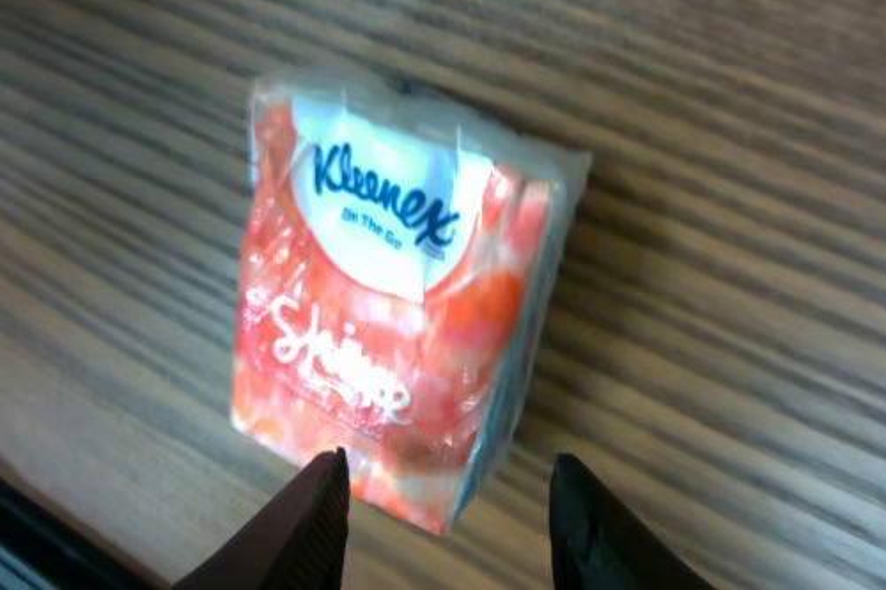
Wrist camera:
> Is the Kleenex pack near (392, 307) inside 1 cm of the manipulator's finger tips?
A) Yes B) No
B
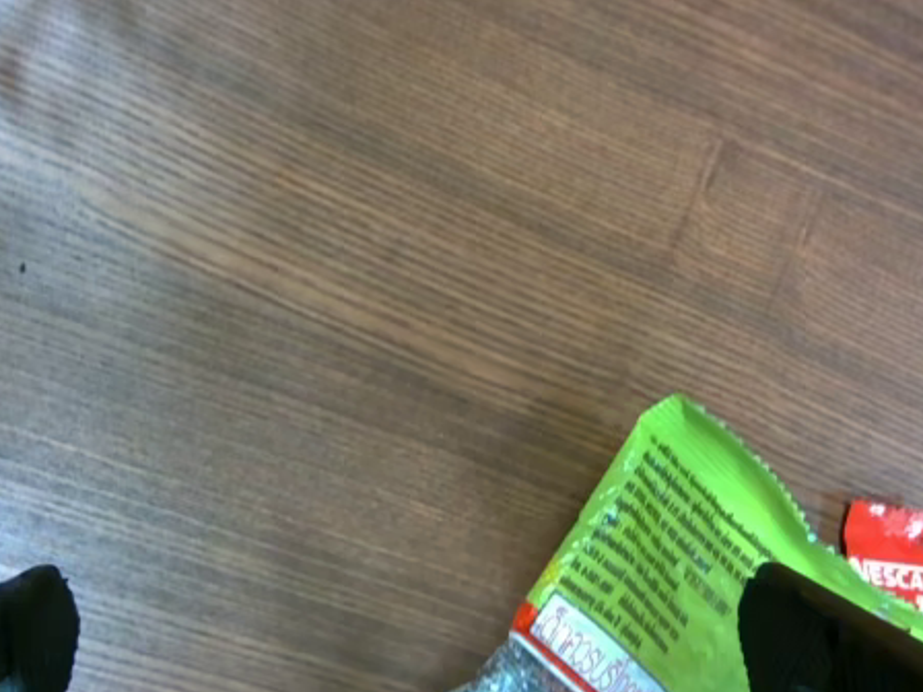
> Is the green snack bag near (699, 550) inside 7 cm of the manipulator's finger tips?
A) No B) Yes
A
